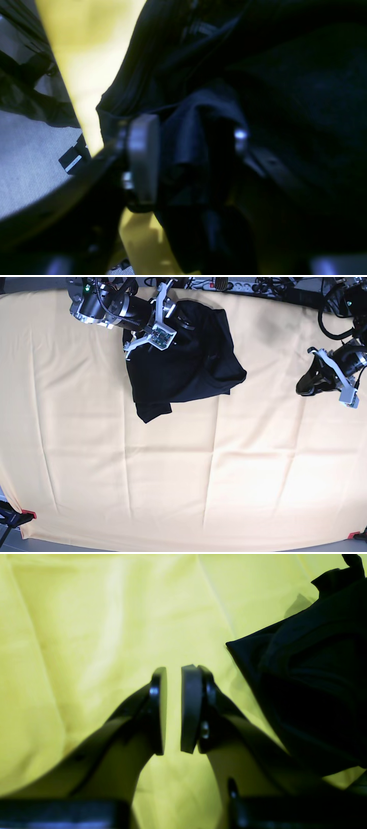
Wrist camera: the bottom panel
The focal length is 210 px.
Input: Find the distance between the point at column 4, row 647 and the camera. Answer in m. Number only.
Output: 0.193
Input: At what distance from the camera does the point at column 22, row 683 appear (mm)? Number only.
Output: 189
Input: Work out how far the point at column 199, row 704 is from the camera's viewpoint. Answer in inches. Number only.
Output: 3.8
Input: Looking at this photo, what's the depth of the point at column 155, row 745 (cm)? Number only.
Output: 10.3
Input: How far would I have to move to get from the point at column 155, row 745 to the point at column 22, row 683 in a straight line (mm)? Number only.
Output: 165
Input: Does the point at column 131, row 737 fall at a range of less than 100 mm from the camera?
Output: yes
